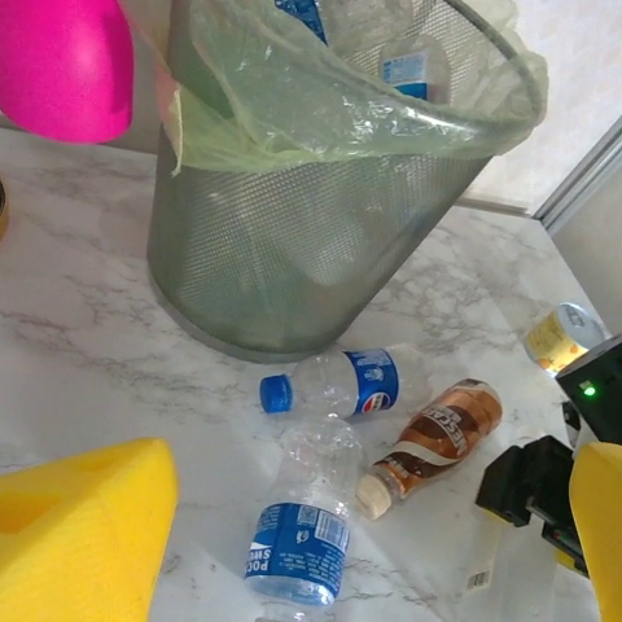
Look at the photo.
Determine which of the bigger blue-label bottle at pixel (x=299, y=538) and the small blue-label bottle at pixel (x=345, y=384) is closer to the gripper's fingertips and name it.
bigger blue-label bottle
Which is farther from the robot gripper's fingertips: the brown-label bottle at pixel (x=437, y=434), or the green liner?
brown-label bottle
